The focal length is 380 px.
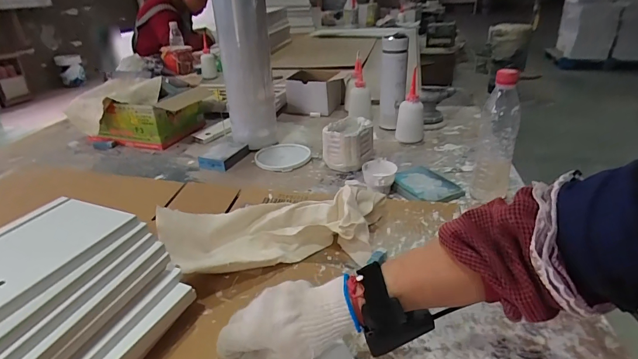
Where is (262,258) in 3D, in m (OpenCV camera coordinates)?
(-0.076, 0.105, 0.511)

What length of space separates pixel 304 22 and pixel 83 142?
1.705 metres

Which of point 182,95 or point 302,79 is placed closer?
point 182,95

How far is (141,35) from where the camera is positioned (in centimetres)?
178.6

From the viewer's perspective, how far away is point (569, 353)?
0.395 m

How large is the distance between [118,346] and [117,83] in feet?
2.614

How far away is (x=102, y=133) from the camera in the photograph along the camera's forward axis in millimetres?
914

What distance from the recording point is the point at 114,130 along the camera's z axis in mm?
904

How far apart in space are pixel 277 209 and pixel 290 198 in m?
0.085

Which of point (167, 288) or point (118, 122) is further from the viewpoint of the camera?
point (118, 122)

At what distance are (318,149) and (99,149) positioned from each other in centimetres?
52.4

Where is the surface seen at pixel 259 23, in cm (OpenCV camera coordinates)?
(-11.6, -30.2, 73.9)

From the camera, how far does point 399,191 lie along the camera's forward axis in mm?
701

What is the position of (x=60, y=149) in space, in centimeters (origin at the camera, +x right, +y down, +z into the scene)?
(-63.5, -7.2, 93.5)

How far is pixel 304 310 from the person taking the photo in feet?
1.129

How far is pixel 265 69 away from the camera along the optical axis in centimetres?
80.3

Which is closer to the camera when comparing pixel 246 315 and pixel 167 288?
pixel 246 315

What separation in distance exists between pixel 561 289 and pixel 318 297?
198 millimetres

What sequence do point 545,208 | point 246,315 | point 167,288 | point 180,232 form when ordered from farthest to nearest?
point 180,232 → point 167,288 → point 246,315 → point 545,208

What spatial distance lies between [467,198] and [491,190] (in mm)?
41

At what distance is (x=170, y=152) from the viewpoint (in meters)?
0.891

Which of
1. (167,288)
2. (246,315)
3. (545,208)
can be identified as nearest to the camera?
(545,208)

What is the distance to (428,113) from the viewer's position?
96.8cm
